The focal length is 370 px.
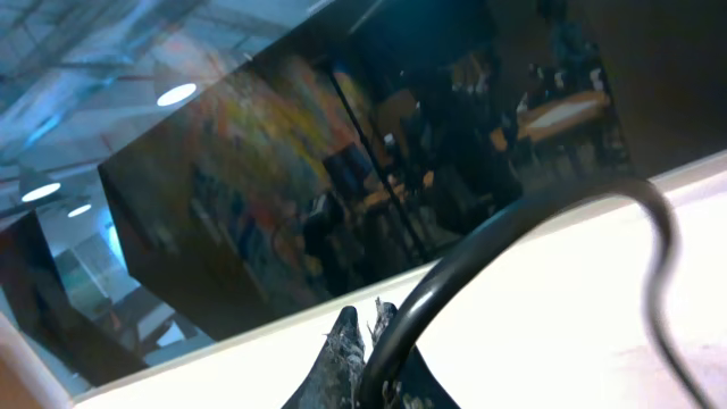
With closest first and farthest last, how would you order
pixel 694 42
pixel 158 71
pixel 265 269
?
pixel 694 42 → pixel 158 71 → pixel 265 269

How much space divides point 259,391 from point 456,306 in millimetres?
448

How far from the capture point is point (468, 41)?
51.7cm

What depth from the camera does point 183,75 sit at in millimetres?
613

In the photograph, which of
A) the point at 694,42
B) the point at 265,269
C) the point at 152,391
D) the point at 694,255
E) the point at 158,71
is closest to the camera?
the point at 694,42

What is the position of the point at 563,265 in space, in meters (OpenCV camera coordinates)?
(0.299, 0.092, 0.538)

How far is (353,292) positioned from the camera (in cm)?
65.4

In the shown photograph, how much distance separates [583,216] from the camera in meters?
0.525

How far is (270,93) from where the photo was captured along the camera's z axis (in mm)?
598

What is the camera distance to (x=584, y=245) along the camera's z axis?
1.719 feet

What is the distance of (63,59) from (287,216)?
48.5cm

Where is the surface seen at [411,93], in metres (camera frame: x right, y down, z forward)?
(0.078, -0.164, 0.556)

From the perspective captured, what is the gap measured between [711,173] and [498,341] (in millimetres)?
375

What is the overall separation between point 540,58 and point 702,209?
28.9 centimetres

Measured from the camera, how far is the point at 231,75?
601 mm

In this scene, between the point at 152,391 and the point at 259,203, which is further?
the point at 152,391

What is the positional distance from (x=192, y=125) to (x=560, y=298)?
2.186 ft

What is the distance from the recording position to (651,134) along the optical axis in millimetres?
508

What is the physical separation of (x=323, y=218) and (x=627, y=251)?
0.465 metres

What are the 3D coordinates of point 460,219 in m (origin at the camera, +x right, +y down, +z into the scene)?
(0.165, 0.028, 0.605)

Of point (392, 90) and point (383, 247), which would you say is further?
point (383, 247)

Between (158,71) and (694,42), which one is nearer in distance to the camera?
(694,42)

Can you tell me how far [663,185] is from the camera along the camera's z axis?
502 mm
